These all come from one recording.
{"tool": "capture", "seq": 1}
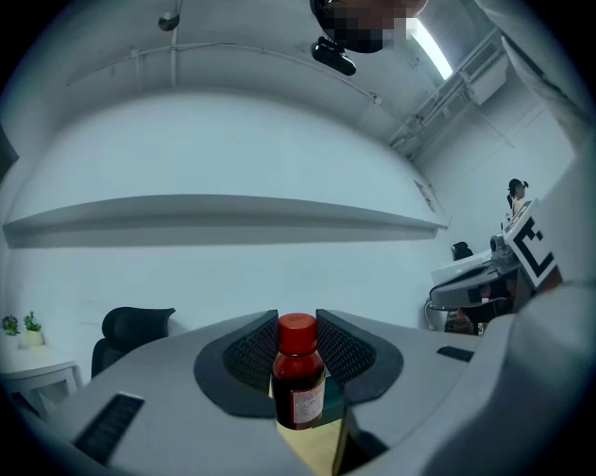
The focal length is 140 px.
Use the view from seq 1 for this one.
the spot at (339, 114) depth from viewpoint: 64.5 in
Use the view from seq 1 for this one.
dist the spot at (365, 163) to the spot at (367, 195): 18.2 in
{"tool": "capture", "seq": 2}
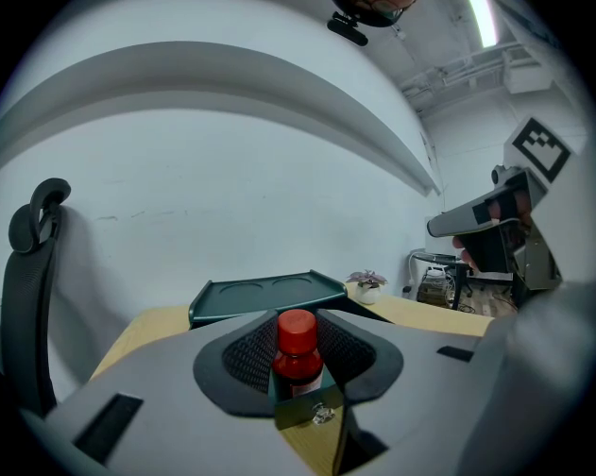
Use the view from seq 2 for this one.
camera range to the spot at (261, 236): 16.4 in
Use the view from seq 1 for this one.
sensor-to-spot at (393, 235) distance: 44.9 in
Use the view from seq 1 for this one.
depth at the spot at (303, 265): 28.0 in
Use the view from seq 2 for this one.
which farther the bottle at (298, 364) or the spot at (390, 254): The spot at (390, 254)
